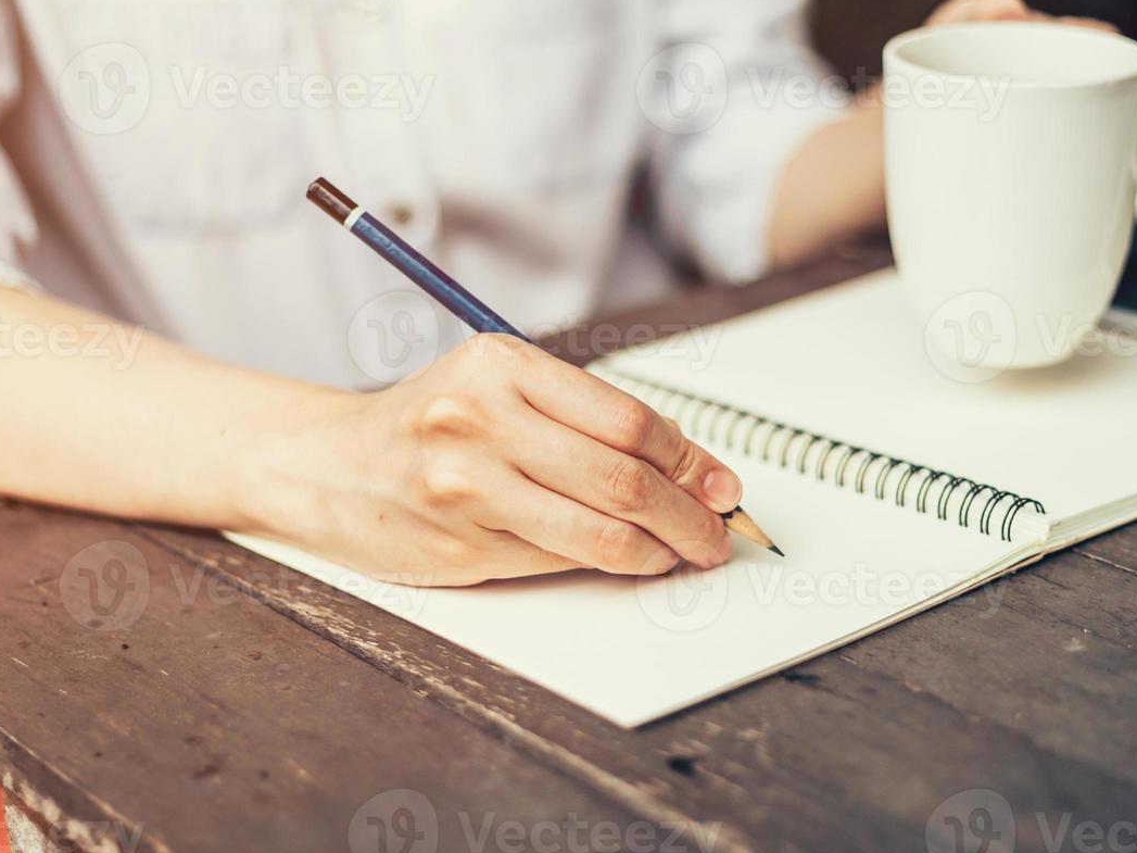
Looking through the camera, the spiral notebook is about 24.4 in away.
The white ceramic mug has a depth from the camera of 24.6 in.
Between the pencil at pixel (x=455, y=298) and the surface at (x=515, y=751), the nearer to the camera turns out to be the surface at (x=515, y=751).
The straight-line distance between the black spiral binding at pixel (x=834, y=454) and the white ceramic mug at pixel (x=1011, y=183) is 3.5 in.
